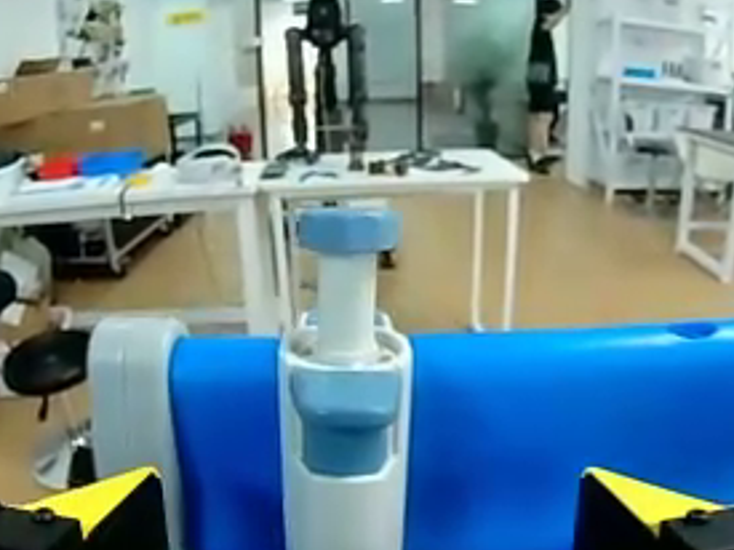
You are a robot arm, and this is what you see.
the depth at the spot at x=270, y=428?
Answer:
5 in
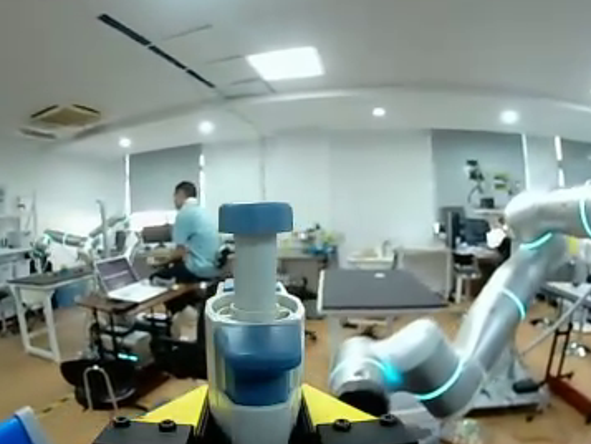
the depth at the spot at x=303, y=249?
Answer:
163 in
